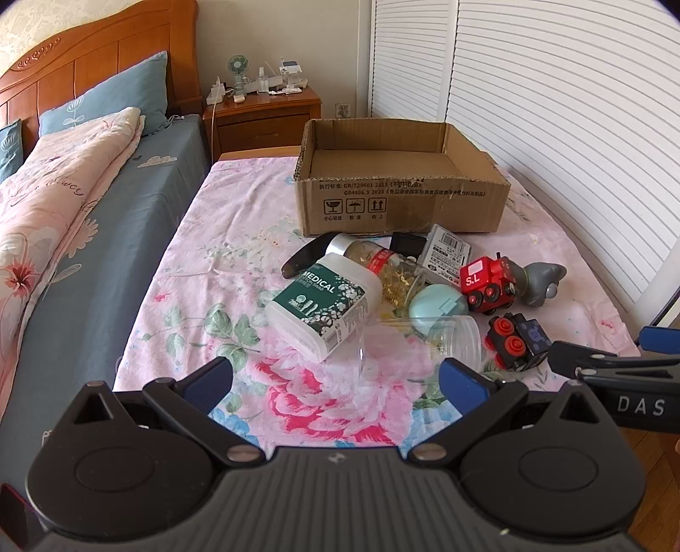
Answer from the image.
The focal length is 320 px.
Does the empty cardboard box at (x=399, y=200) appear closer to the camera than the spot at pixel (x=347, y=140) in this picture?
Yes.
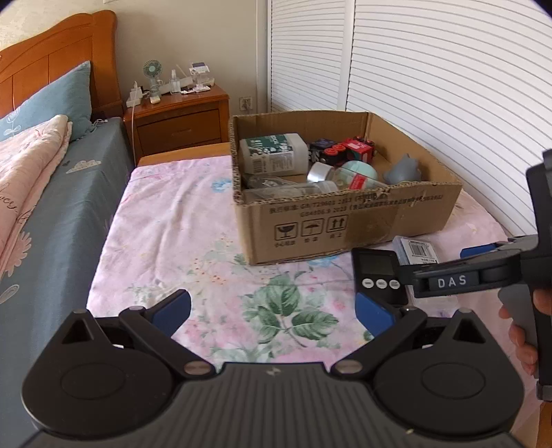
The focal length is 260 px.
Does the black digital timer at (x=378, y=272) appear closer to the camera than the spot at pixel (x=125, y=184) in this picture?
Yes.
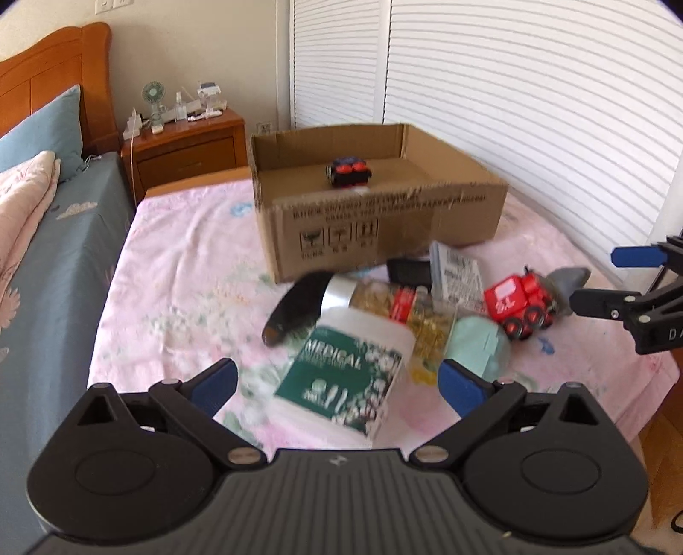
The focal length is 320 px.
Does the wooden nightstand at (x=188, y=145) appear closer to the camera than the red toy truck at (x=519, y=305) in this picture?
No.
